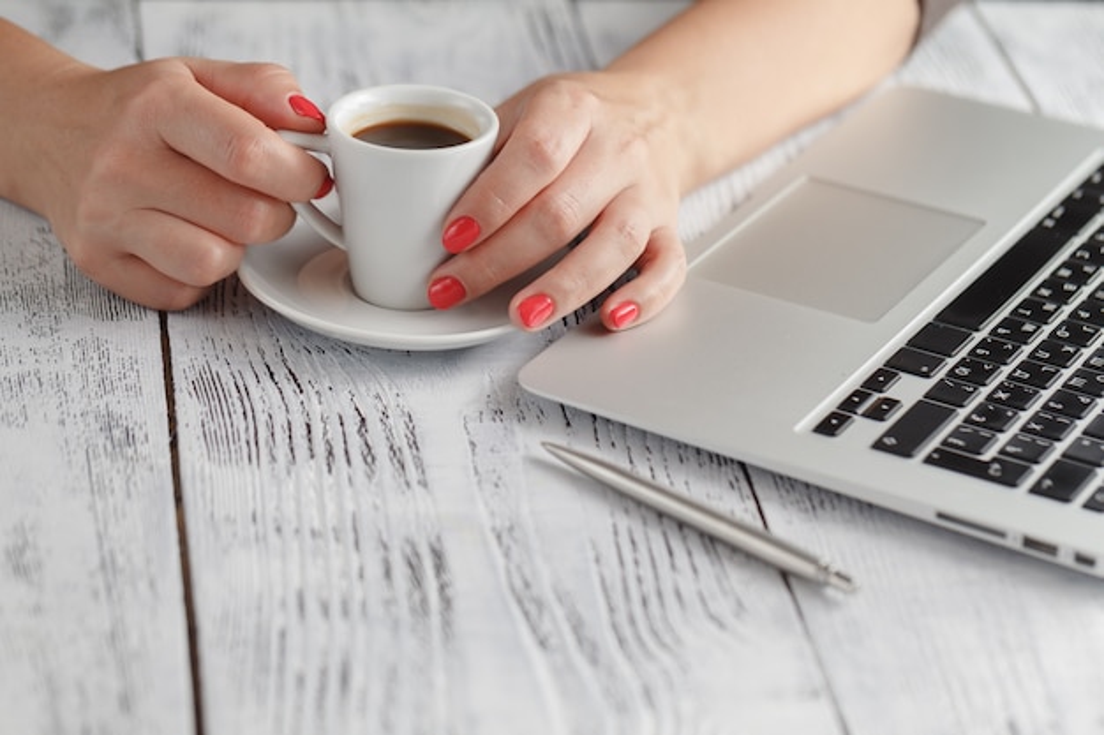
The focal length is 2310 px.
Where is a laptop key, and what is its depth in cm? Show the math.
Pixel: (981, 466)
Opposite edges: (926, 457), (1027, 475)
Apparent span = √((1027 - 926)² + (475 - 457)²) = 103 px
Real span ≈ 3.6 cm
Distance = focal length × real span / apparent span = 2310 × 3.6 / 103 = 80.7 cm
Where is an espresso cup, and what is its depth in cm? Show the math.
Pixel: (397, 182)
Opposite edges: (365, 300), (422, 85)
Apparent span = √((422 - 365)² + (300 - 85)²) = 222 px
Real span ≈ 8.6 cm
Distance = focal length × real span / apparent span = 2310 × 8.6 / 222 = 89.5 cm
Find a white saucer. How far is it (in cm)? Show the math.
Pixel: (351, 318)
Opposite edges: (238, 268), (514, 328)
Apparent span = √((514 - 238)² + (328 - 268)²) = 282 px
Real span ≈ 11.1 cm
Distance = focal length × real span / apparent span = 2310 × 11.1 / 282 = 90.9 cm
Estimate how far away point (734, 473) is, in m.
0.852
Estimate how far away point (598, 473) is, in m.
0.837
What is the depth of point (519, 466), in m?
0.852
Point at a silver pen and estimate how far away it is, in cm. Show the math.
Pixel: (708, 520)
Opposite edges: (542, 443), (856, 587)
Apparent span = √((856 - 542)² + (587 - 443)²) = 345 px
Real span ≈ 12.1 cm
Distance = focal length × real span / apparent span = 2310 × 12.1 / 345 = 81.0 cm
